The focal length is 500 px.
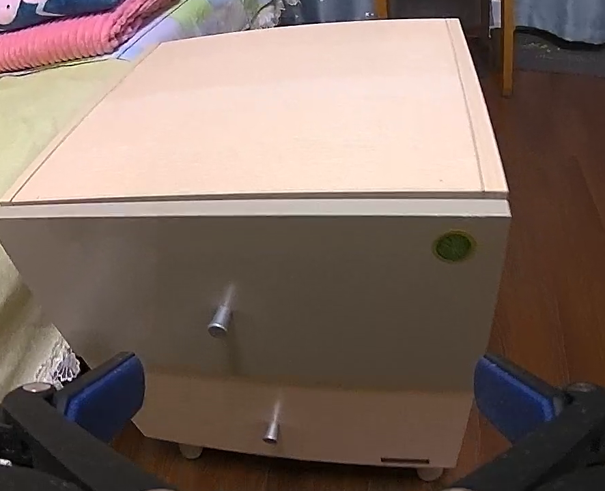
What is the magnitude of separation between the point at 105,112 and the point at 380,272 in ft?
1.062

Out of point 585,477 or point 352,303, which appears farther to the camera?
point 352,303

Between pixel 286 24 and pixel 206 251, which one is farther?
pixel 286 24

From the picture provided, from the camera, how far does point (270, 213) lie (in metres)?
0.316

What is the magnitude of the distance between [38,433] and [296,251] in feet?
0.866

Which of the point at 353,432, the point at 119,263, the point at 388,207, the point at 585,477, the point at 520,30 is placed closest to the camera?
the point at 585,477

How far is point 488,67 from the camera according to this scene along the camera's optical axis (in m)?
1.475

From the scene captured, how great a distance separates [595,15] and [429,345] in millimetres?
1629

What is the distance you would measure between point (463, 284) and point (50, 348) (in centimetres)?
57.7

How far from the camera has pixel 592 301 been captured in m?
0.781

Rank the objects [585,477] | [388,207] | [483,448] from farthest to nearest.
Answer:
[483,448] → [388,207] → [585,477]

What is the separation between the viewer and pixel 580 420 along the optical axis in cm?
7.3

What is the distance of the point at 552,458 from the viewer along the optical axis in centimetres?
6.4

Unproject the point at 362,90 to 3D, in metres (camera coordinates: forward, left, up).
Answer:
(0.415, -0.051, 0.131)

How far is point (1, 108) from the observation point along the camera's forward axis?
717mm

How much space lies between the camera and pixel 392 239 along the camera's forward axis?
1.014 ft

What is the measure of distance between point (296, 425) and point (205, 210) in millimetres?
285

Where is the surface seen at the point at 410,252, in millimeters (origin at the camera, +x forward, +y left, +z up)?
(313, -67, -4)

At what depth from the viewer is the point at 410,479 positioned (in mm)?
603

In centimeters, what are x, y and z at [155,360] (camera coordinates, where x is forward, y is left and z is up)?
(46.6, 14.0, -11.0)

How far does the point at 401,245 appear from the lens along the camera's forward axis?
311 millimetres

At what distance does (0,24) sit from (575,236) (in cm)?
124.8

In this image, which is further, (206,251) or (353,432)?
(353,432)
